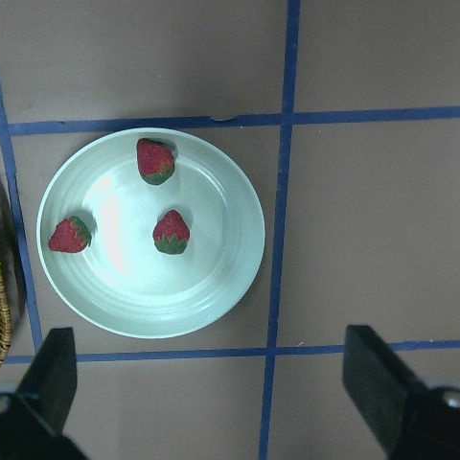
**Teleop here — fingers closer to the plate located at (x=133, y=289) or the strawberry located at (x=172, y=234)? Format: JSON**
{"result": "strawberry"}

